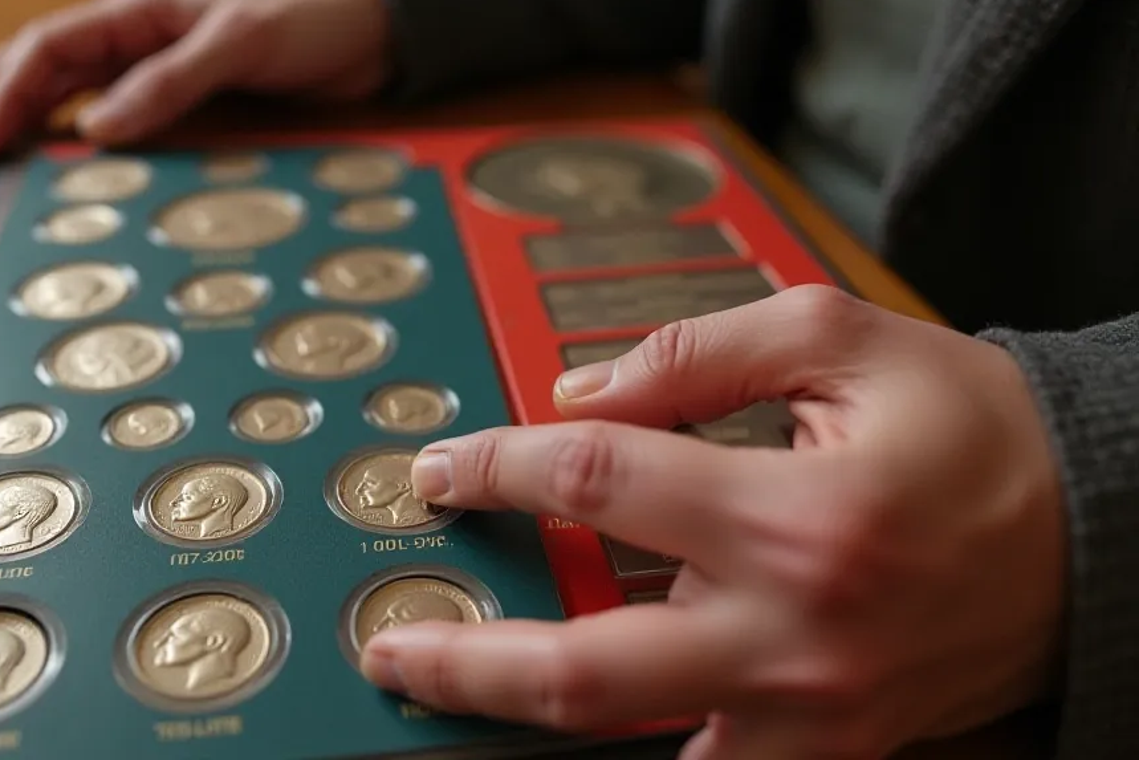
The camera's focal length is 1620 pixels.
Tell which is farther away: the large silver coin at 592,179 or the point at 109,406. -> The large silver coin at 592,179
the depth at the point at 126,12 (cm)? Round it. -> 53 centimeters
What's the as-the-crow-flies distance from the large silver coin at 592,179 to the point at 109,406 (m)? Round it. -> 0.18 meters
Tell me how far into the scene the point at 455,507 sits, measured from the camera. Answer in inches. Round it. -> 13 inches
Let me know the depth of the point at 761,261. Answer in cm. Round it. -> 43 centimeters
